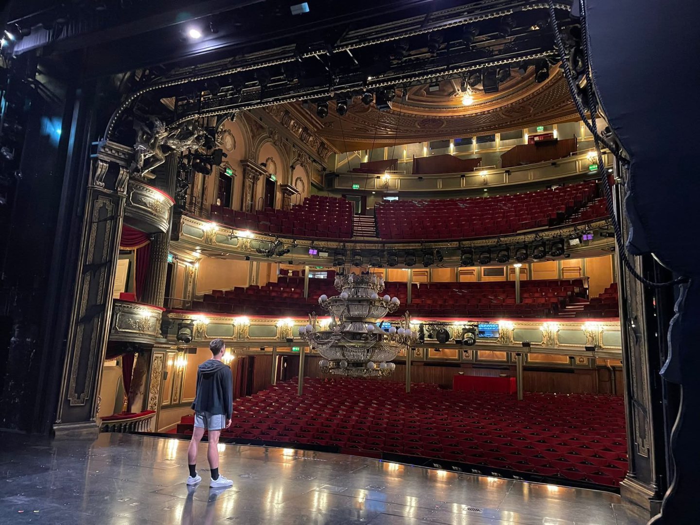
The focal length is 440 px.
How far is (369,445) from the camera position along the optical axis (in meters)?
6.75

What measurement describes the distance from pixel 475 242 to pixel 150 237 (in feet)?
31.7

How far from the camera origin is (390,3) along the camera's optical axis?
4.33 m

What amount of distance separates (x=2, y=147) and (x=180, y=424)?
797 cm

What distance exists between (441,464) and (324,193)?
16.7 metres

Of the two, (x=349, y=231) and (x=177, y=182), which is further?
(x=349, y=231)

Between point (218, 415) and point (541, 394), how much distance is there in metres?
10.9

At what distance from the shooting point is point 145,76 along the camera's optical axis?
6.07 m

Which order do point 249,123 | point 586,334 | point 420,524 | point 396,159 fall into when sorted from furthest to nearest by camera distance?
point 396,159, point 249,123, point 586,334, point 420,524

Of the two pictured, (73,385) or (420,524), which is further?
(73,385)

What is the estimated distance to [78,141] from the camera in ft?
19.5

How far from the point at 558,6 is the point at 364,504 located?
4262 millimetres

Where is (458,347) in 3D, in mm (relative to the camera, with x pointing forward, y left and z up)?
(13438, -3268, -2563)

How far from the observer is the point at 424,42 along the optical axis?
16.9 feet

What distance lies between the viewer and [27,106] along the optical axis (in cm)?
602

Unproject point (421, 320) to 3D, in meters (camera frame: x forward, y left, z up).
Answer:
(14.08, -2.27, -1.84)

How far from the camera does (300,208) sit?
1655 centimetres

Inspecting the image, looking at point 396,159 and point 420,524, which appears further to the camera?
point 396,159

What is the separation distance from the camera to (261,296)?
13938 mm

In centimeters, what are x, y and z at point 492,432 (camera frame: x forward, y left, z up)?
(681, -218, -261)

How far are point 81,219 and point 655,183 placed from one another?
627 cm

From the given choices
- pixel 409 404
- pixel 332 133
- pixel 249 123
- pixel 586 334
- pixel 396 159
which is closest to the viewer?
pixel 409 404

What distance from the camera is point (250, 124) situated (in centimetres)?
1527
